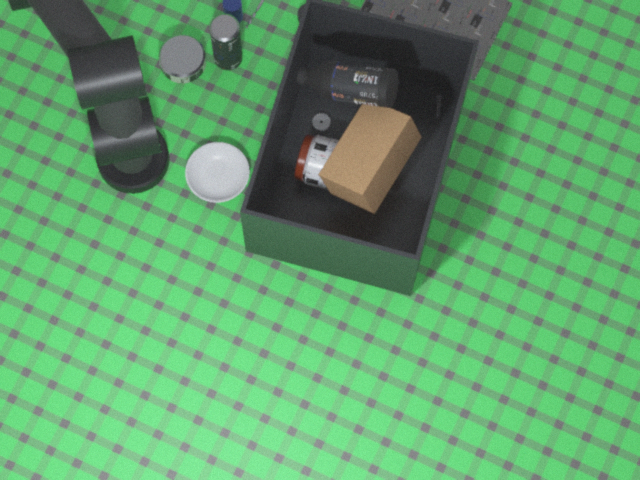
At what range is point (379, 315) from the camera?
264.2cm

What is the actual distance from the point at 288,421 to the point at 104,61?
682 mm

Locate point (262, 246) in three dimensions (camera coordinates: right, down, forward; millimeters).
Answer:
(-99, 11, 2616)

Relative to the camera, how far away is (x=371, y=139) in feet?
8.355

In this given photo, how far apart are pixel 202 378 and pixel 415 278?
0.405 meters

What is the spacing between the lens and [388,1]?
9.208ft

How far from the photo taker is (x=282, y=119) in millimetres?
2630

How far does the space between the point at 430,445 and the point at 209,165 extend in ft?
2.072

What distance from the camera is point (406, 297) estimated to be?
265.2cm

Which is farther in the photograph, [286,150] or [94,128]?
[286,150]

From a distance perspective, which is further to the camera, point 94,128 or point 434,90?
point 434,90

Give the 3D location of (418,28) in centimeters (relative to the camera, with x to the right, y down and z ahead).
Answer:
(16.6, -35.6, 256.3)

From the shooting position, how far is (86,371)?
102.77 inches

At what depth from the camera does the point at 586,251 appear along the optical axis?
2678 millimetres

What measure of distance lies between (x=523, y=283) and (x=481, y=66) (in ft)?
1.364

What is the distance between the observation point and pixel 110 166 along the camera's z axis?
2.684m

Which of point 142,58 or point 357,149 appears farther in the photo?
point 142,58
